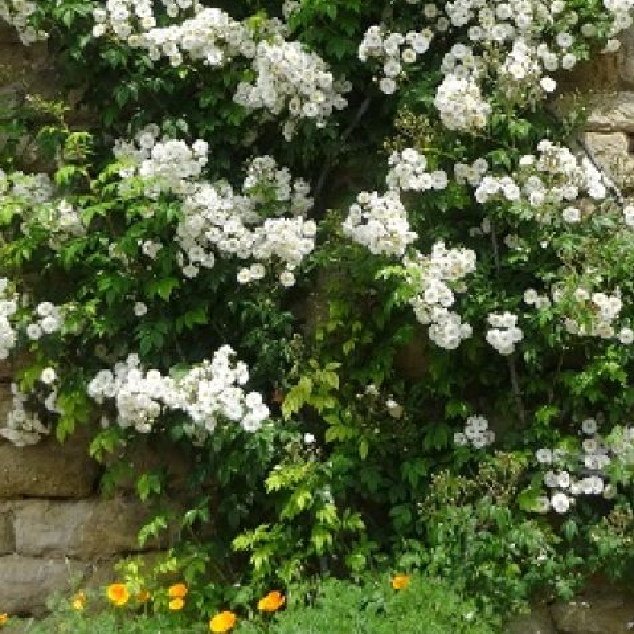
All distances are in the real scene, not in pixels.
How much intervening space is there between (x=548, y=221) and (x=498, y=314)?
11.9 inches

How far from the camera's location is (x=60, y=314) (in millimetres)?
4289

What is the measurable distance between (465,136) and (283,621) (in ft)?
4.75

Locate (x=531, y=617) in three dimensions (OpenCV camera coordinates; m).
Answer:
(0.58, 0.81, 3.94)

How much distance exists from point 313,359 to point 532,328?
654 millimetres

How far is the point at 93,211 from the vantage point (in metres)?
4.22

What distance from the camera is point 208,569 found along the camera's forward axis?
13.7ft

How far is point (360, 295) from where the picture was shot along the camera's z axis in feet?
13.8

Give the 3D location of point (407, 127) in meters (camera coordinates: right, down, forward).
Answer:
(0.26, -0.55, 4.11)

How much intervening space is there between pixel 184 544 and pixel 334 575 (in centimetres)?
47

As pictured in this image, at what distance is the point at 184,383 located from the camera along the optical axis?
4043 millimetres

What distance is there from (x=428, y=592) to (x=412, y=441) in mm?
523

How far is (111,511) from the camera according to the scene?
4.45m

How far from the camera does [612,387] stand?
12.7 ft

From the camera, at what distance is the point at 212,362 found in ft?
13.7

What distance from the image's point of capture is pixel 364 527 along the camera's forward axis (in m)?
4.05

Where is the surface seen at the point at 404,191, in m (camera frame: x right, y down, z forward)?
(0.25, -0.37, 4.13)

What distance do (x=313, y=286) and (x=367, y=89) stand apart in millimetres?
633
